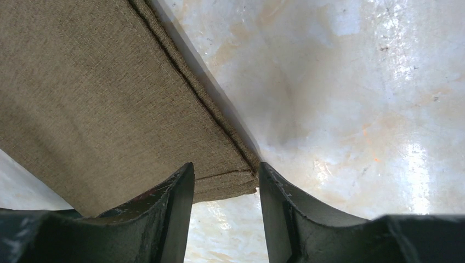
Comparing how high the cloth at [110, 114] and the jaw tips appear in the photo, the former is higher.
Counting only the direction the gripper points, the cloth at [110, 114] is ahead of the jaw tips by 5.2 centimeters.
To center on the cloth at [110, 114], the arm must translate left.
